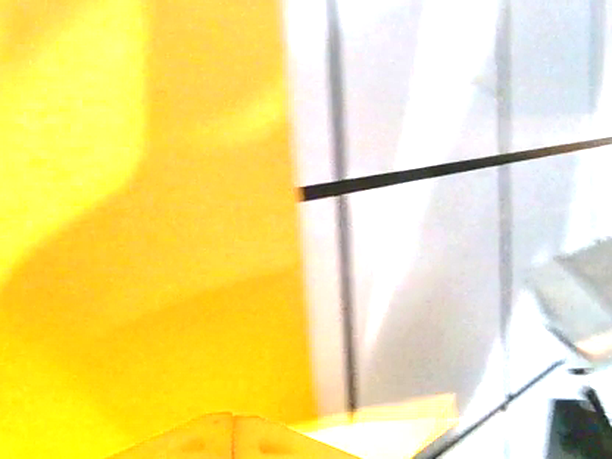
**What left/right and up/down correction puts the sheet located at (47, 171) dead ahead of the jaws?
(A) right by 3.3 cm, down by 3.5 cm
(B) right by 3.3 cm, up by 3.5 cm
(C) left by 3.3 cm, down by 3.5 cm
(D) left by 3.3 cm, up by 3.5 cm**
(D)

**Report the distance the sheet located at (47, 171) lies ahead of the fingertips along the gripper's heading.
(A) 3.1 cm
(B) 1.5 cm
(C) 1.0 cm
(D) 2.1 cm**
(A)

